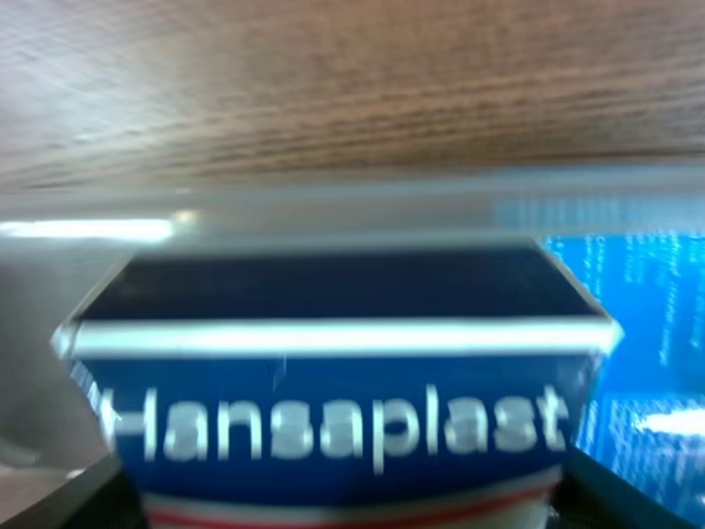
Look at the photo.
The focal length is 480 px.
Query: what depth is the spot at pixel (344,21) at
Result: 132 millimeters
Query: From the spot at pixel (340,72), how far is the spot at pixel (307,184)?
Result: 34 millimeters
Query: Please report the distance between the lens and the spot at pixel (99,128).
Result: 148 millimeters
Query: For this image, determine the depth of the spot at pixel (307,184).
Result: 147 millimeters
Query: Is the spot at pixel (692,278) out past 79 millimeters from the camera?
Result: yes
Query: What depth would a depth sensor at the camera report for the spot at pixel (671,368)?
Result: 148 millimeters
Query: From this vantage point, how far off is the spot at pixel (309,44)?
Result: 135 millimeters
